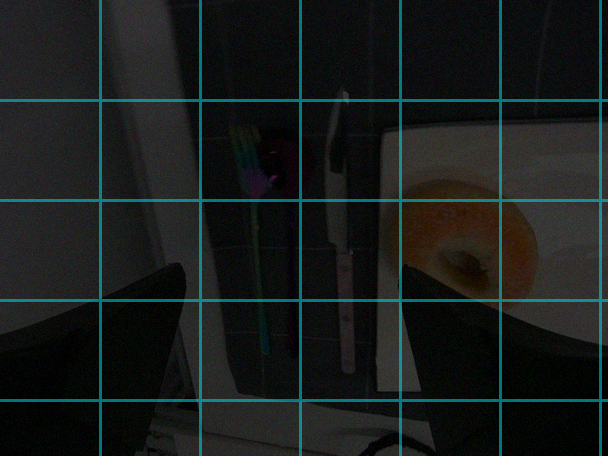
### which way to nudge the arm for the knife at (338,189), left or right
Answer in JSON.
{"answer": "right"}

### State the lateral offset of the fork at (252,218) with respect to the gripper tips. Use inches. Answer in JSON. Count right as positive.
{"right_in": -1.4}

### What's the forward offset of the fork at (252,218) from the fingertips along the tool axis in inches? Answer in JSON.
{"answer_in": 4.5}

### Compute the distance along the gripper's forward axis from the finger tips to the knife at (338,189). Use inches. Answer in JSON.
{"answer_in": 4.5}

